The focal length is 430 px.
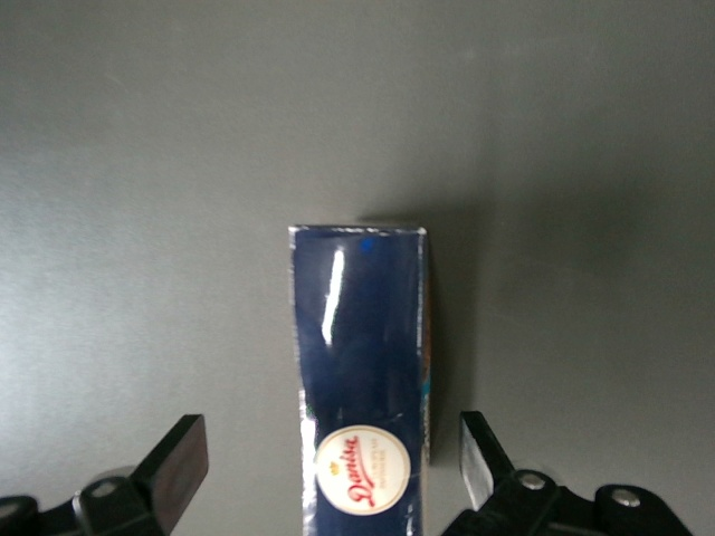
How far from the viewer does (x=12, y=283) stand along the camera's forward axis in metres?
0.28

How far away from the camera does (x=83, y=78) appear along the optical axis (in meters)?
0.26

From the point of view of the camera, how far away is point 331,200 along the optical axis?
9.85 inches

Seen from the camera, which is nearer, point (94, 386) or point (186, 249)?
point (186, 249)

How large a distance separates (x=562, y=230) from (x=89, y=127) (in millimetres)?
285

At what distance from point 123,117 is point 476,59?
20.7cm

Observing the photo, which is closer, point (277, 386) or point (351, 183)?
point (351, 183)

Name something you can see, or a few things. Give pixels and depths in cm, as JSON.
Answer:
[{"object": "cookie box", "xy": [360, 381], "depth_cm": 17.1}]

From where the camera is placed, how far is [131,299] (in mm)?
275

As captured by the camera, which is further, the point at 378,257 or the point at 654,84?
the point at 654,84

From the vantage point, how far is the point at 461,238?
0.805 feet

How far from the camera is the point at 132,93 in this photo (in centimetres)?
25.6

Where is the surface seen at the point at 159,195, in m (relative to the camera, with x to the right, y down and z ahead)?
(-0.123, -0.047, 0.263)

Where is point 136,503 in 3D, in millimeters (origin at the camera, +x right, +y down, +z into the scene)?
(-51, 52, 98)

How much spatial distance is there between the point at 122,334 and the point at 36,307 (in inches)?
2.45

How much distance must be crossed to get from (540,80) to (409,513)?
222 mm

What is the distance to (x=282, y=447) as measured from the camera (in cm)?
27.6

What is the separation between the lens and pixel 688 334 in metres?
0.24
